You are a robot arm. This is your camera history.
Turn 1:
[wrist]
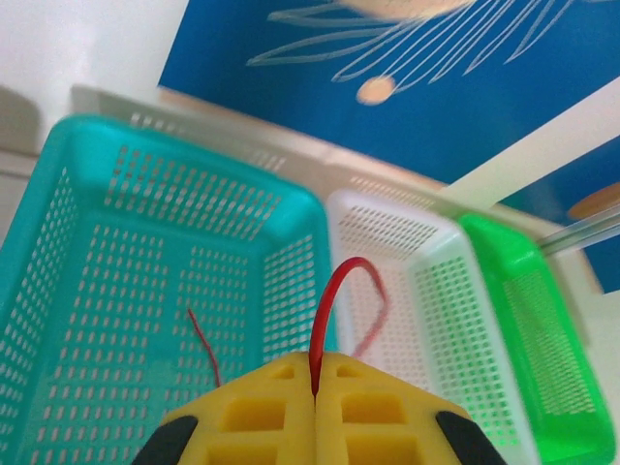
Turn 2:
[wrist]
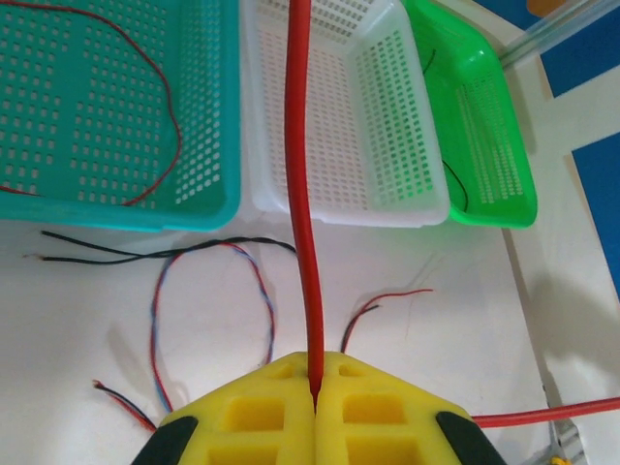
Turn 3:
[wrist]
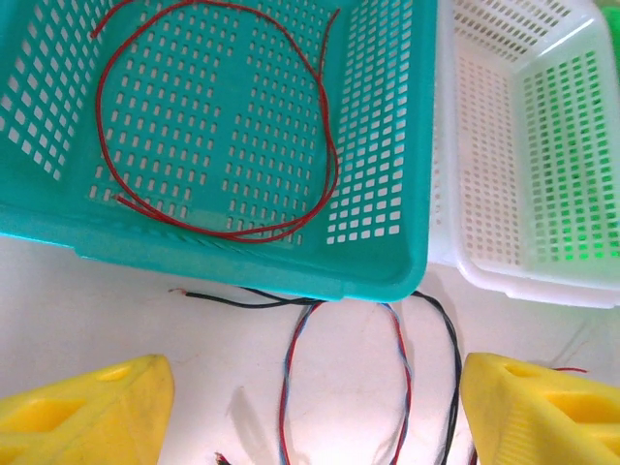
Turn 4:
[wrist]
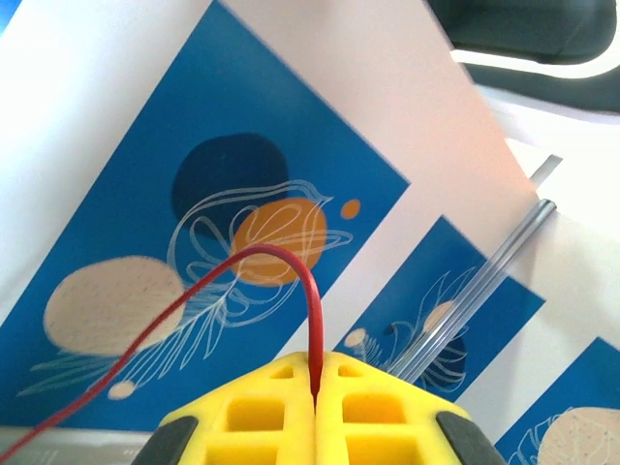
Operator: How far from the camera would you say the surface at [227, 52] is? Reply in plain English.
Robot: 42.3 cm or so.
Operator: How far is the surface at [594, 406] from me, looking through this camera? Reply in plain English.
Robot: It's about 70.8 cm away.
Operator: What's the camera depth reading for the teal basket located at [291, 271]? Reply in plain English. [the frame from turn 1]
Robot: 41.6 cm, roughly.
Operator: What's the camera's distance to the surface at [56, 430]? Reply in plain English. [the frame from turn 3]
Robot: Its depth is about 6.1 cm.
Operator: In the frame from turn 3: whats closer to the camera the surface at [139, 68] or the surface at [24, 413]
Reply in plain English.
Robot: The surface at [24, 413] is the nearer one.
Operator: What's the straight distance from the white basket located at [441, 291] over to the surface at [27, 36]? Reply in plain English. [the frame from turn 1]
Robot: Around 54.9 cm.
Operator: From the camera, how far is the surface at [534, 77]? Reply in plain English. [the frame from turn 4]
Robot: About 244.6 cm from the camera.
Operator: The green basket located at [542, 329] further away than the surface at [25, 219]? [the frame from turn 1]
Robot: Yes.
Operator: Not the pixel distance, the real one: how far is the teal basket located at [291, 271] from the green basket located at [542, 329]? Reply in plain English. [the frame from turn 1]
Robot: Close to 52.9 cm.
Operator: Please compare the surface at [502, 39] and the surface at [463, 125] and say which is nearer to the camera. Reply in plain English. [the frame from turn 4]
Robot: It's the surface at [463, 125].
